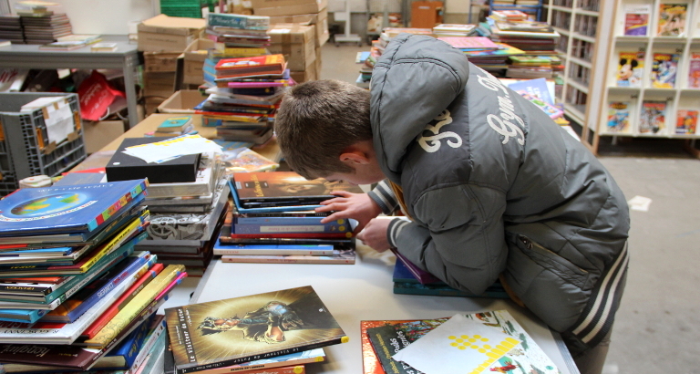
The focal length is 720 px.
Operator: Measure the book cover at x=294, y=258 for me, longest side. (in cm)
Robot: About 31.7 centimetres.
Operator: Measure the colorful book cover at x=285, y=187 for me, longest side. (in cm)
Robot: About 32.6 centimetres.
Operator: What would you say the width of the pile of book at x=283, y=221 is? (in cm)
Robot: Approximately 29.6 centimetres.
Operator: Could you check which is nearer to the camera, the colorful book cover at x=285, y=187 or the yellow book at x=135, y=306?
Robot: The yellow book, it seems.
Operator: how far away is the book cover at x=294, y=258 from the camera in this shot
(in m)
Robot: Looks like 1.709 metres.
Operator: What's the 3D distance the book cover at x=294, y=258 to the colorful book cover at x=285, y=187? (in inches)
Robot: About 8.3 inches.
